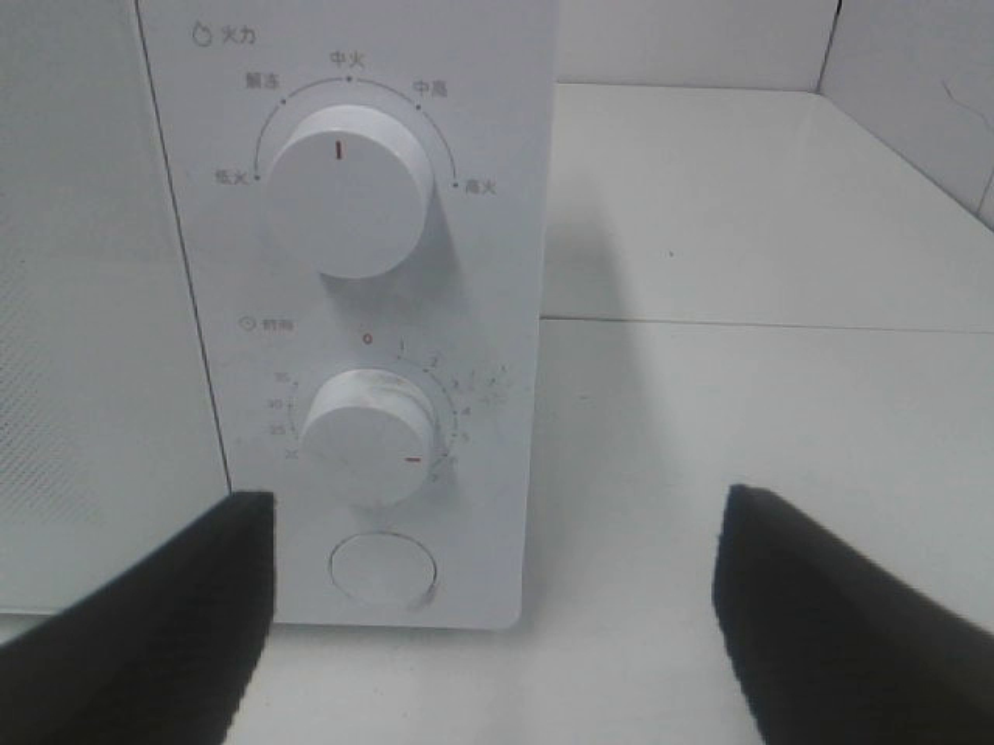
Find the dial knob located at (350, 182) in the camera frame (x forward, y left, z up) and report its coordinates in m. (0.173, 0.033, 0.036)
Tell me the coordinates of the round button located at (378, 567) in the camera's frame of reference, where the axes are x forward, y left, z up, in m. (0.258, 0.039, -0.074)
